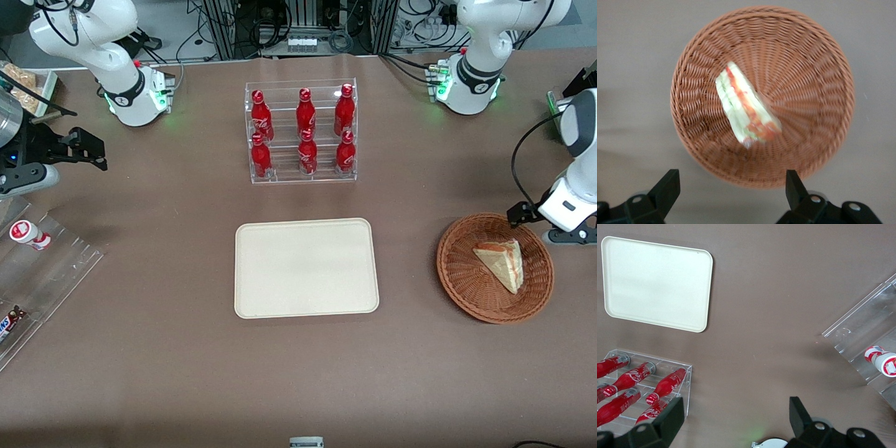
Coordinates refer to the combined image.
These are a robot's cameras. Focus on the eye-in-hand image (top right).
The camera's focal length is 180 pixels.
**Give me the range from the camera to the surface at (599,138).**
~36.7 cm

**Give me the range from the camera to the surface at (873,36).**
~31.5 cm

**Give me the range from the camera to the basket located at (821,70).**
~30.4 cm

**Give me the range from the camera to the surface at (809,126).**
~32.9 cm

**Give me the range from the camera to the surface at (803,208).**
~9.5 cm

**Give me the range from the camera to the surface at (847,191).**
~36.7 cm

